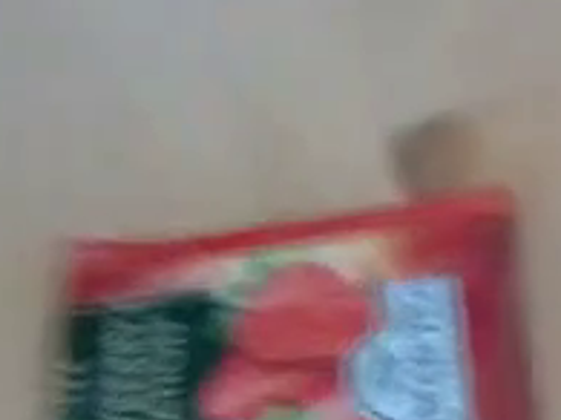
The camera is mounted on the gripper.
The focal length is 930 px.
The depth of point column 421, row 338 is 5.9 inches.
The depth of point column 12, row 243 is 7.4 inches.
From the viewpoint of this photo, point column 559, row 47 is 7.0 inches away.
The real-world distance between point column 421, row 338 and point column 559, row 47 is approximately 2.6 inches.
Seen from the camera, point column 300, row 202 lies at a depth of 6.8 inches.
